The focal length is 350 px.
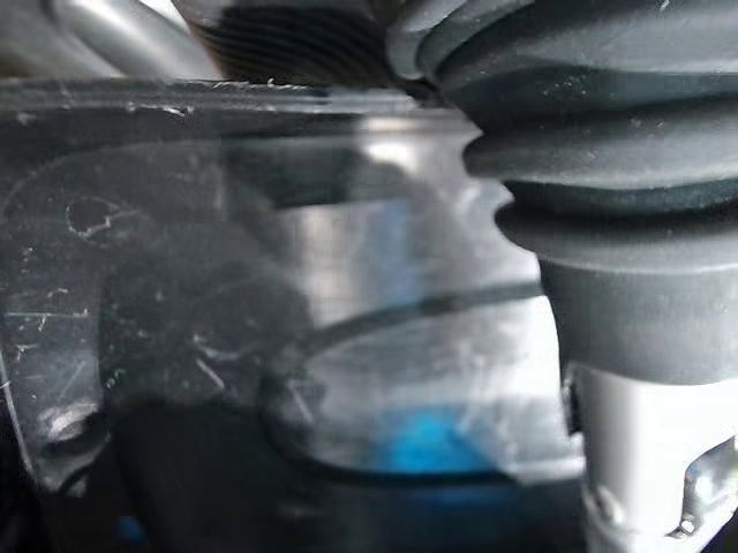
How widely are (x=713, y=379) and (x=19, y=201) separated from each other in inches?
7.19

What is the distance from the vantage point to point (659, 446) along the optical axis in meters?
0.085

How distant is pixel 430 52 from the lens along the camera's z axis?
7.3 cm

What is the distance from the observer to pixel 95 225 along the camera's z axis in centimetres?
12.1

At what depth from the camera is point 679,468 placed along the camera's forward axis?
0.086 metres

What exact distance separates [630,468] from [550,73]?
0.311 ft

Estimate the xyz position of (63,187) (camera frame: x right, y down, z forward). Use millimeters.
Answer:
(-97, -31, 106)

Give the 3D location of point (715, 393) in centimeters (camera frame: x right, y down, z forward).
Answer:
(7.5, 2.3, 7.6)

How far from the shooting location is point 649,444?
85 millimetres

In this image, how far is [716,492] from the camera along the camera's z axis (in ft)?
0.275

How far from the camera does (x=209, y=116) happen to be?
117 mm

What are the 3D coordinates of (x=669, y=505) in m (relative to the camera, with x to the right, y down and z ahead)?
(0.074, 0.055, 0.087)

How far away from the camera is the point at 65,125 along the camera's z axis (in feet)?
0.287

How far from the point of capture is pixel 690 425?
81 millimetres

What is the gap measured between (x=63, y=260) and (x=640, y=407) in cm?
18.4
